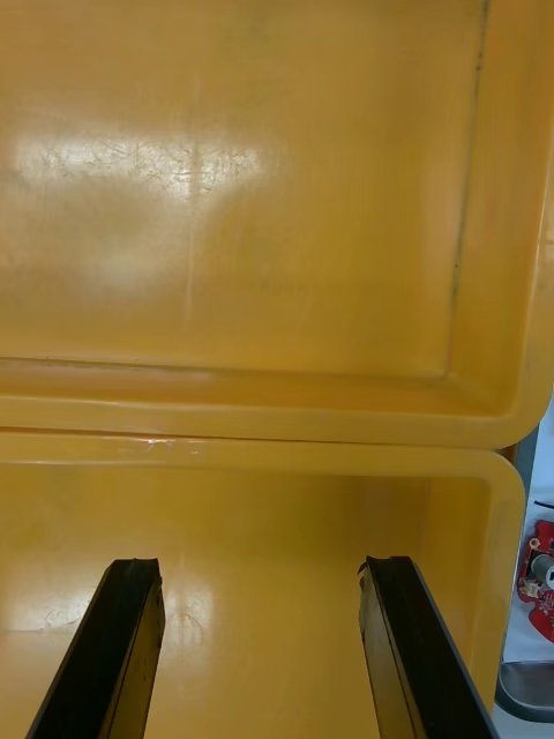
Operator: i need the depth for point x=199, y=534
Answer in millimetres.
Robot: 278 mm
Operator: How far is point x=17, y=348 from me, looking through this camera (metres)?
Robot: 0.258 m
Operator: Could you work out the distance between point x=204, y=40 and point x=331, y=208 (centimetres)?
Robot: 11.0 cm
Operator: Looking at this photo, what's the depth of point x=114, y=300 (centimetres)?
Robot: 25.6 cm
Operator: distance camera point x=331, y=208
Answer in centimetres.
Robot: 25.2 cm
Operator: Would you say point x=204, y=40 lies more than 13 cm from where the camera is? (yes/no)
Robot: yes
